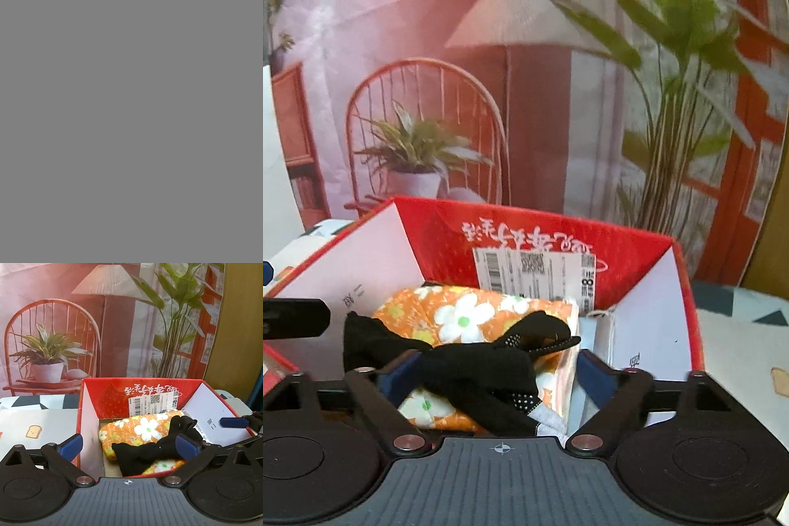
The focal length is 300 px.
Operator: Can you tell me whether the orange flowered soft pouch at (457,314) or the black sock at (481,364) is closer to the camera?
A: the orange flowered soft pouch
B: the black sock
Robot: B
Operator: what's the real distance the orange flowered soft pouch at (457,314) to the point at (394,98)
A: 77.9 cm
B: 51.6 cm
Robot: B
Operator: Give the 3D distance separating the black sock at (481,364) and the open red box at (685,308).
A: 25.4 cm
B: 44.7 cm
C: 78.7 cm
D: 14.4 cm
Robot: D
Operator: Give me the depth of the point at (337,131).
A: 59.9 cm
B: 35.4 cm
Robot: A
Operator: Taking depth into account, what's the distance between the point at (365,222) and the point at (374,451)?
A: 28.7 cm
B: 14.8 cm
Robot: A
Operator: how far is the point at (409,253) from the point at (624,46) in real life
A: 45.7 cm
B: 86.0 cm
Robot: A
